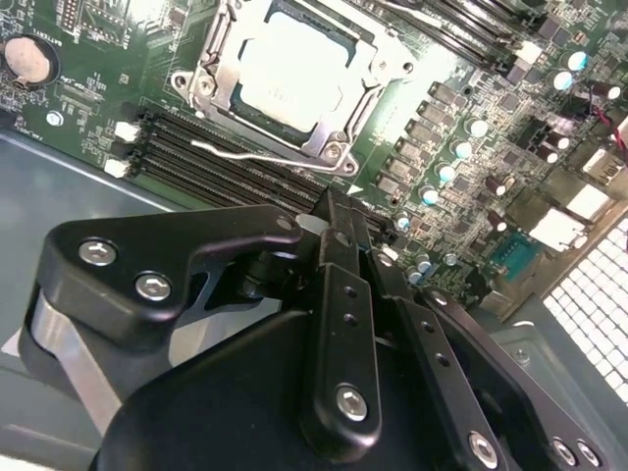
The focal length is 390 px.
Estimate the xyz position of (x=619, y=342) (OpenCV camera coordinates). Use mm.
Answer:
(126, 45, 158)

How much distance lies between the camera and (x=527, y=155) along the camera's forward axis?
0.20 metres

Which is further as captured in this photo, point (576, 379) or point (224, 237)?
point (576, 379)

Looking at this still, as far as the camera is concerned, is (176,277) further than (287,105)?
No

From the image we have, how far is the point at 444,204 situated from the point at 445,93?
61mm

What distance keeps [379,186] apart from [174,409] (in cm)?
16.8

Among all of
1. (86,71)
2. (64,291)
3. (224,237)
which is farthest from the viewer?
(86,71)

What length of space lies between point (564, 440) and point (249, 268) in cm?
8.1

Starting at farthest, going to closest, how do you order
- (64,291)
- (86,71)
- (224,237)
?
1. (86,71)
2. (224,237)
3. (64,291)

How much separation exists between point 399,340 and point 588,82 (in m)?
0.18

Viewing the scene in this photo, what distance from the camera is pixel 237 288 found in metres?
0.11

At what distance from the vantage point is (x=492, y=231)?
22.4cm

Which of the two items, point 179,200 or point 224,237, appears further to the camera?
point 179,200

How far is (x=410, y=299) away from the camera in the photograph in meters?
0.11

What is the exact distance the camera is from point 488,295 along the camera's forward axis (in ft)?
0.70

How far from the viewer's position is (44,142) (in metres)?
0.20

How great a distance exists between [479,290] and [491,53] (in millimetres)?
126

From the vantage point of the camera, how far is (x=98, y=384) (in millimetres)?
63

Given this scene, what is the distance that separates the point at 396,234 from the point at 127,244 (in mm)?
157

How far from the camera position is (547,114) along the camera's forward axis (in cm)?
19.3

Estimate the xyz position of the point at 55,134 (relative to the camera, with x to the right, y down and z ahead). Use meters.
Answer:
(-0.134, -0.052, 0.202)

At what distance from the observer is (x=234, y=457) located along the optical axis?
53 mm

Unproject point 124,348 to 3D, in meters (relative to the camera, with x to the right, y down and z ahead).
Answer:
(-0.033, 0.020, 0.067)
